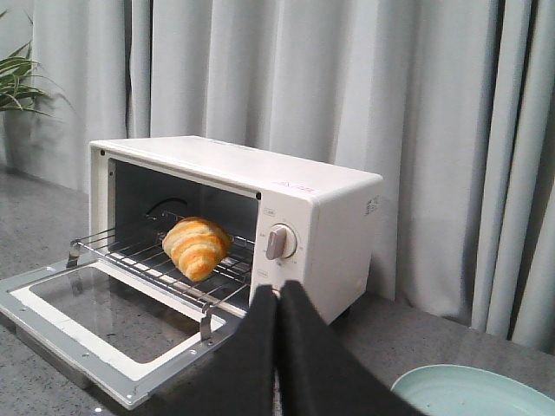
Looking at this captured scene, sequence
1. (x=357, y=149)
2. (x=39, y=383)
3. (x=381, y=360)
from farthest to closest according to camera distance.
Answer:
(x=357, y=149) → (x=381, y=360) → (x=39, y=383)

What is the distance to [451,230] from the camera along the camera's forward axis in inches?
25.03

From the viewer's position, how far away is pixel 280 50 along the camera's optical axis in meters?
0.703

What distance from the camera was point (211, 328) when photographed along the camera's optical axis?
463mm

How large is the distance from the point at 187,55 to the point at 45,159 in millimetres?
528

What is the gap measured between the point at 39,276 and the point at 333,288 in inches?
14.85

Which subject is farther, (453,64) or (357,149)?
(357,149)

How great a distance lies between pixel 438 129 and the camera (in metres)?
0.631

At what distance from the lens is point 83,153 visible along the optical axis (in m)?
1.010

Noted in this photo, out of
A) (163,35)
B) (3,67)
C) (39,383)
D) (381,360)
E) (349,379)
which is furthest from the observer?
(3,67)

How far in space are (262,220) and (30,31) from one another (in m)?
0.930

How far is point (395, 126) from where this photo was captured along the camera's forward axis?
0.655 meters

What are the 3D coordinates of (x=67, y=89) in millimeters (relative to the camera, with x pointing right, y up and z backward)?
(-494, 253, -991)

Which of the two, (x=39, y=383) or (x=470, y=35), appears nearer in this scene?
(x=39, y=383)

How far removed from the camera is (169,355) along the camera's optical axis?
0.430 m

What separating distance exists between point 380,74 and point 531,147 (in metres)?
0.228

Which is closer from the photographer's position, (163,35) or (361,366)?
(361,366)

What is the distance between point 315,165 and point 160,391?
0.338 m

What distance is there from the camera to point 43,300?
0.505 meters

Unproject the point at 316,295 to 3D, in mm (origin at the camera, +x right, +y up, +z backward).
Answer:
(40, -107, -471)

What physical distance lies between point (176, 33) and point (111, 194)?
0.353 meters

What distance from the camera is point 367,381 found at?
69 millimetres

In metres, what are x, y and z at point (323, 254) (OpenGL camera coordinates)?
(0.045, -0.060, -0.458)
